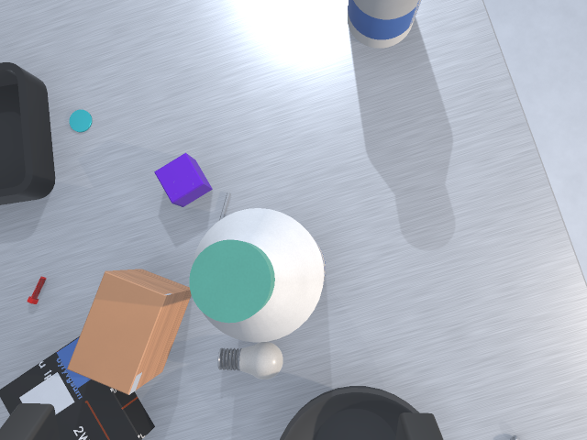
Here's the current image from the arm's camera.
From the lens, the bulb @ (253, 359) is about 34 cm away.
Looking at the block @ (182, 181) and the bottle @ (249, 276), what sits nearer the lens is the bottle.
Comparing the box @ (129, 329) and the bolt @ (37, 291), the smaller distance from the camera belongs to the box.
The camera sees the coin @ (81, 120) at a depth of 39 cm.
The spot at pixel (249, 339) and the spot at pixel (363, 90) differ in depth, and the closer of them is the spot at pixel (249, 339).
The Euclidean distance from the block @ (182, 181) to the coin @ (81, 120) measures 12 cm.
The depth of the spot at pixel (333, 192) is 38 cm.
From the lens, the spot at pixel (442, 11) is about 38 cm away.
